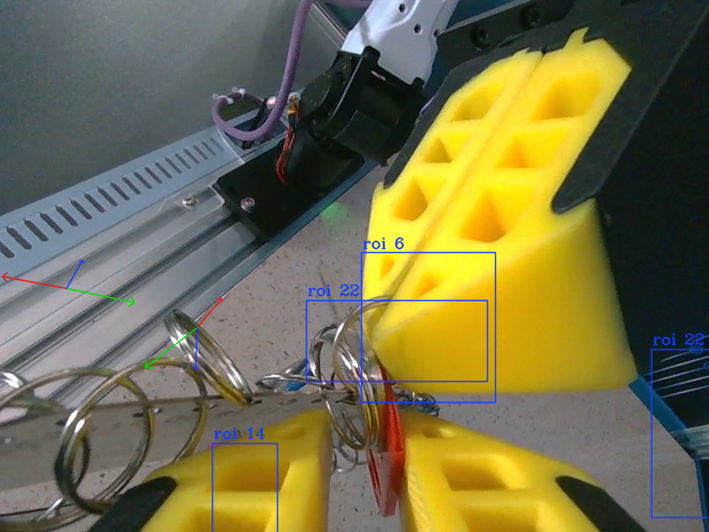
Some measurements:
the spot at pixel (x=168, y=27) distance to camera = 44.1 centimetres.
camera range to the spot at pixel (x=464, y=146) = 8.6 centimetres.
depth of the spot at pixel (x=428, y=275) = 7.3 centimetres.
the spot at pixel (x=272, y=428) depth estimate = 8.2 centimetres.
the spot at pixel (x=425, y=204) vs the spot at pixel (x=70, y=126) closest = The spot at pixel (x=425, y=204).
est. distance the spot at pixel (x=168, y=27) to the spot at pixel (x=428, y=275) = 48.9 centimetres.
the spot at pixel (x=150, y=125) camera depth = 37.4 centimetres.
